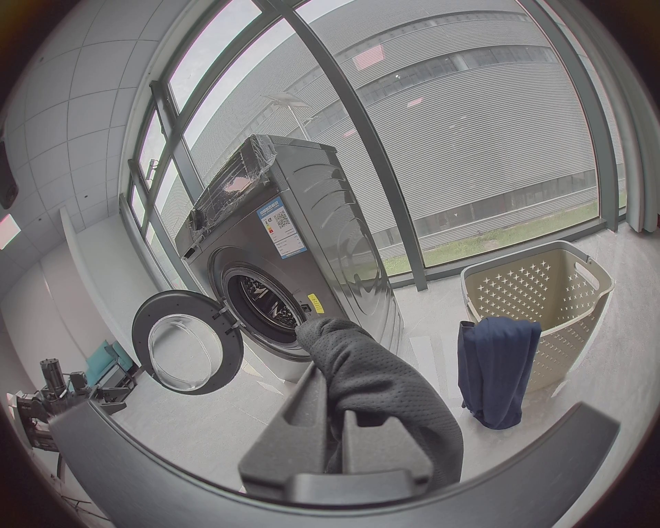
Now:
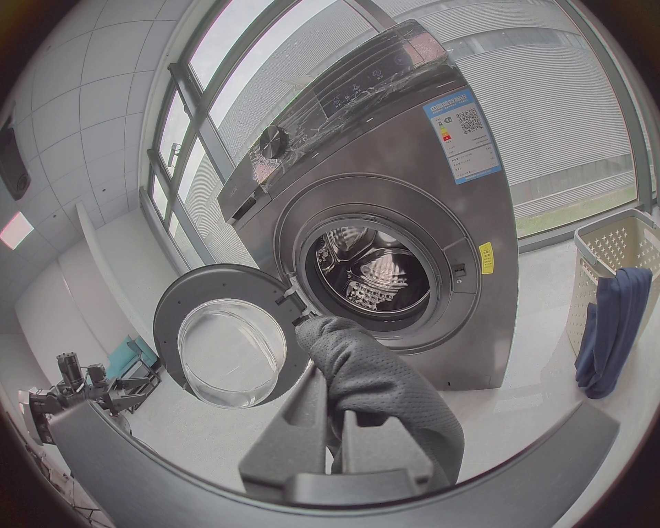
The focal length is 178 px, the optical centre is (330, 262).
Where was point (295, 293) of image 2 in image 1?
[227, 311]
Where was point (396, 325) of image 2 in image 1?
[292, 339]
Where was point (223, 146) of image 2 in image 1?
[194, 168]
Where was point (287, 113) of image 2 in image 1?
[200, 202]
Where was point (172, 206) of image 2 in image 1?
[148, 216]
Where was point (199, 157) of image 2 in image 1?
[173, 176]
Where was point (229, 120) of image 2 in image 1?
[201, 142]
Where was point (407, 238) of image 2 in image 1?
[272, 286]
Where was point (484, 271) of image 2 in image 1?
[317, 311]
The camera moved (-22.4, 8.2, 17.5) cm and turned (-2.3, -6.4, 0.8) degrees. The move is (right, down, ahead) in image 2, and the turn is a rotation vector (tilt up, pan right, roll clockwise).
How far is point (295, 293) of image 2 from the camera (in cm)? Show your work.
Match in image 1: (227, 311)
Lens distortion: too large to triangulate
Depth ≈ 49.3 cm
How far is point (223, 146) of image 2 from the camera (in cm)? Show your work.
Match in image 1: (194, 168)
Lens distortion: too large to triangulate
Depth ≈ 126.8 cm
